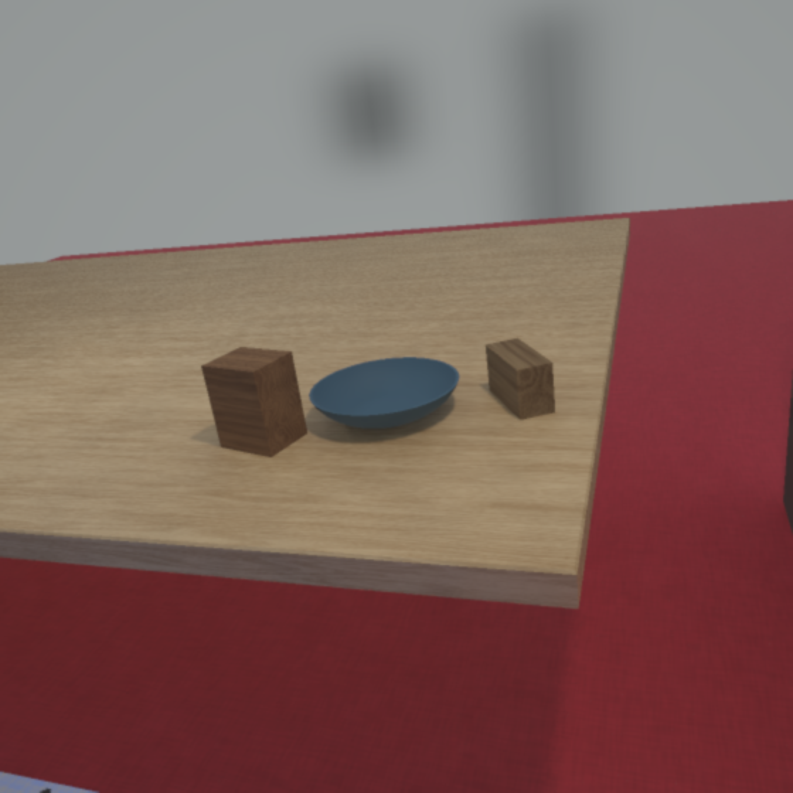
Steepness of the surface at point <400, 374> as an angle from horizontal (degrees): 44
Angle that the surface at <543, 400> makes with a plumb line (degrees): 0
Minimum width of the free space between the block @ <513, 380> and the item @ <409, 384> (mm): 32
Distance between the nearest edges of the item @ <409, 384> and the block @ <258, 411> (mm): 8
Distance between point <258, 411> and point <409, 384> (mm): 178
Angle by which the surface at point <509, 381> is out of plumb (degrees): 0
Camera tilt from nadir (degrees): 68
